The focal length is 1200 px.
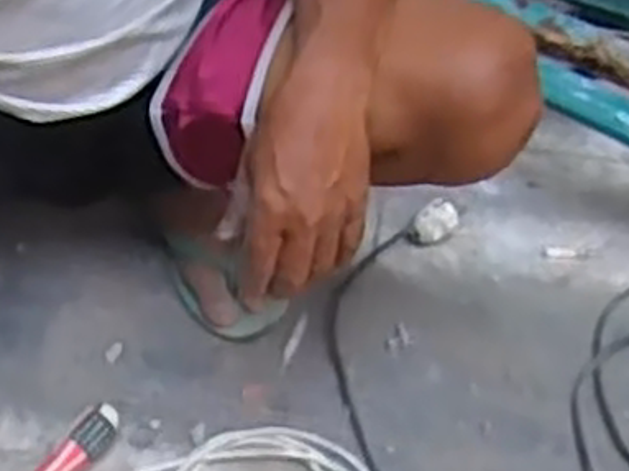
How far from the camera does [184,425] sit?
1.022 meters

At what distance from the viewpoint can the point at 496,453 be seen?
1038 mm

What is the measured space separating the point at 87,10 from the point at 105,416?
337mm

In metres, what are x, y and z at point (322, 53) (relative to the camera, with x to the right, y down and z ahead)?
(0.005, -0.126, 0.836)

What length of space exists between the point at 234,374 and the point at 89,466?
0.510 ft

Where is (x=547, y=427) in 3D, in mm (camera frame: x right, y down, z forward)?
(195, 164, 1057)

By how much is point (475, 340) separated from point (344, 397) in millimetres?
141

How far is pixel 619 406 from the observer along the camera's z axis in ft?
3.516

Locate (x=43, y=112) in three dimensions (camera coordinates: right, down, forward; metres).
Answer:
(-0.211, -0.096, 0.917)

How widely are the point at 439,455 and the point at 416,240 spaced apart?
0.245 metres

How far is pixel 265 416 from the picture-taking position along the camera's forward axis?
1034 mm

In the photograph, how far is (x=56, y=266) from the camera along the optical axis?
114.5 centimetres

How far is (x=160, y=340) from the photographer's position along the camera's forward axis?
108.7 centimetres

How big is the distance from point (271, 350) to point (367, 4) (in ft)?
1.166

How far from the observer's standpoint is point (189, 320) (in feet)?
3.619

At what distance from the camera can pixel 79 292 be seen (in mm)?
1123

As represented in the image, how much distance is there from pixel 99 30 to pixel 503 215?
0.509m

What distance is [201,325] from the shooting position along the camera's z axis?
3.602 ft
